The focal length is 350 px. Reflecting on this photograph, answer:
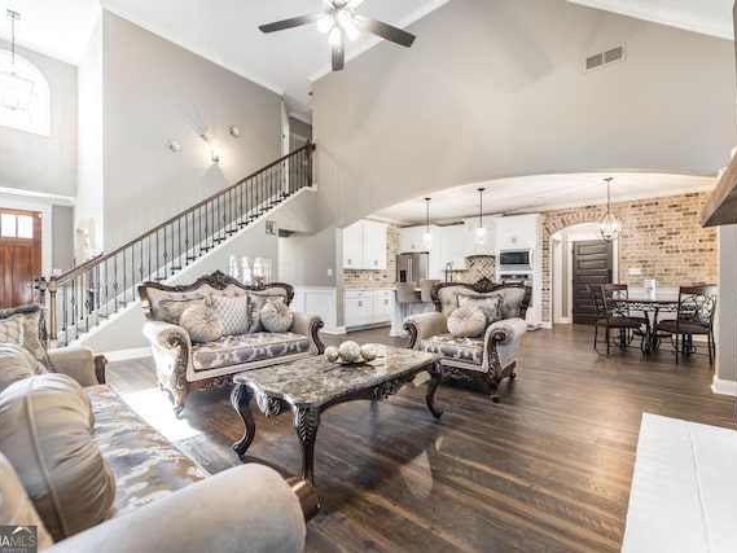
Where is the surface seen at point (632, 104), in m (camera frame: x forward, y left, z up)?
(3.83, -2.89, 1.88)

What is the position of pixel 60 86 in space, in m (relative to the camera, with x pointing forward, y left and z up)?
(6.28, 5.52, 3.41)

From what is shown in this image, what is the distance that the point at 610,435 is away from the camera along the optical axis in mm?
2358

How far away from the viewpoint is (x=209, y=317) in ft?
10.8

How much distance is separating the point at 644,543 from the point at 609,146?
13.0ft

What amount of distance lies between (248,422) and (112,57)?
6.05 meters

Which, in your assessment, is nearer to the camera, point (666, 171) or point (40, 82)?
point (666, 171)

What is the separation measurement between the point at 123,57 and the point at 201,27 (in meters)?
1.32

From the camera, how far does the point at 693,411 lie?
2.75m

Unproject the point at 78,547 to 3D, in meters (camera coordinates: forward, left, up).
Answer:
(0.58, 0.48, -0.44)

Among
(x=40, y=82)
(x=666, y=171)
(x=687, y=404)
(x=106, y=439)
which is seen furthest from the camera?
(x=40, y=82)

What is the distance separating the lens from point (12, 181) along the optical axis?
584 centimetres

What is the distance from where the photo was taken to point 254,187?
23.2 feet

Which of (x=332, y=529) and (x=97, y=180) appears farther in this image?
(x=97, y=180)

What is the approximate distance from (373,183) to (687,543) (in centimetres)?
552

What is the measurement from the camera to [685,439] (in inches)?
88.2

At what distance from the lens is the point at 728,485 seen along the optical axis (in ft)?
5.73

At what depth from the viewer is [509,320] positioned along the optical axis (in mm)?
3374

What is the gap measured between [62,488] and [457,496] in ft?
5.26

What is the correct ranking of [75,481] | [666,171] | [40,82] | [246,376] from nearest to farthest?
[75,481]
[246,376]
[666,171]
[40,82]

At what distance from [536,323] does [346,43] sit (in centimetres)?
651

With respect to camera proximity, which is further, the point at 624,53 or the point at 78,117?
the point at 78,117

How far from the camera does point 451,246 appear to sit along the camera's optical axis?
326 inches
